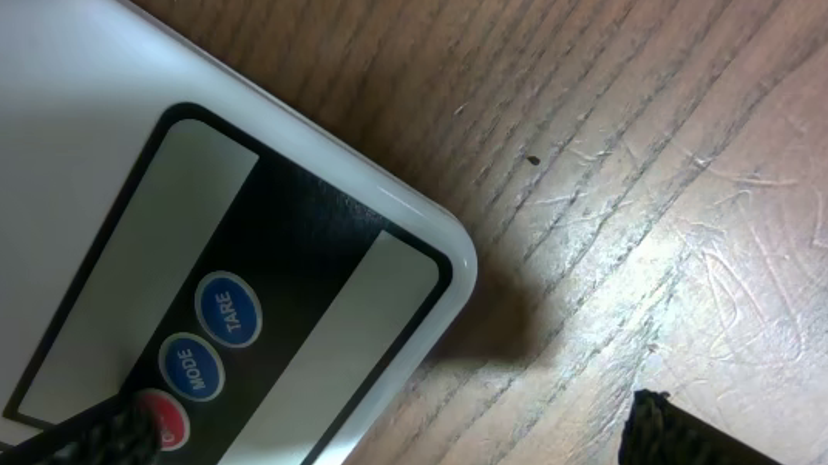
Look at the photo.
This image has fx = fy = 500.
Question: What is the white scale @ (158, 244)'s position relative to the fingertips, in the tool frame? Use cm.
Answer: Along the gripper's own axes, the white scale is offset from the fingertips by 3.8 centimeters left, 3.7 centimeters up and 0.3 centimeters forward.

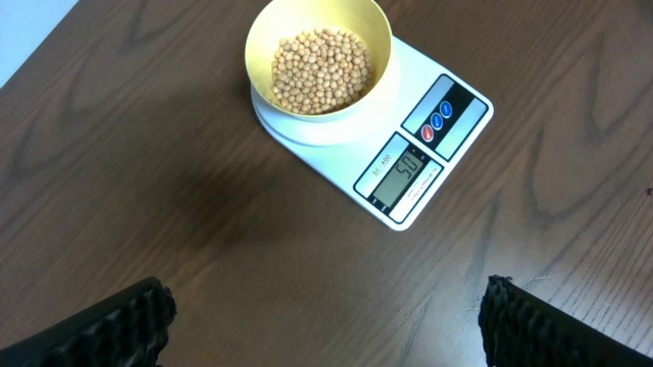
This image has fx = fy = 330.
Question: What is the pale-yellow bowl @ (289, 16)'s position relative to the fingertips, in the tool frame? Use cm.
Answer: Along the gripper's own axes, the pale-yellow bowl is offset from the fingertips by 3.5 centimeters left, 7.6 centimeters up and 25.5 centimeters forward.

